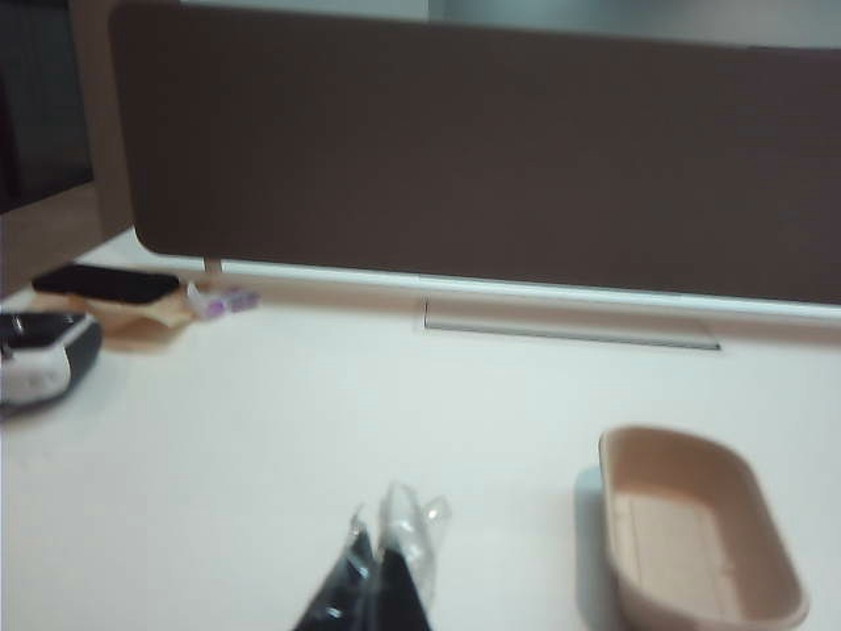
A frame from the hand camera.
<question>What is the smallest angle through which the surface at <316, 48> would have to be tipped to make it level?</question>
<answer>around 86 deg</answer>
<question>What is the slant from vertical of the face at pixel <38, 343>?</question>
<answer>around 85 deg</answer>
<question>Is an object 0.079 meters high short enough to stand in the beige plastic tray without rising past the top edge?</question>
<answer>nope</answer>
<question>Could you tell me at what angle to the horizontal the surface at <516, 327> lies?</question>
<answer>around 0 deg</answer>
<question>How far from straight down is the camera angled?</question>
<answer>around 66 deg</answer>
